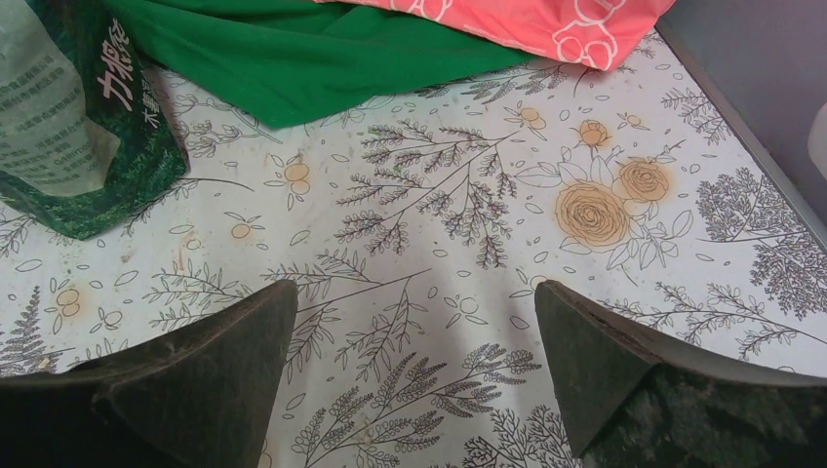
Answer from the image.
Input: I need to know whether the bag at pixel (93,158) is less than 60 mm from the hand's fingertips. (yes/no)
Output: no
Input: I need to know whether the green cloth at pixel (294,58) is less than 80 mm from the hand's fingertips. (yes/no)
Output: no
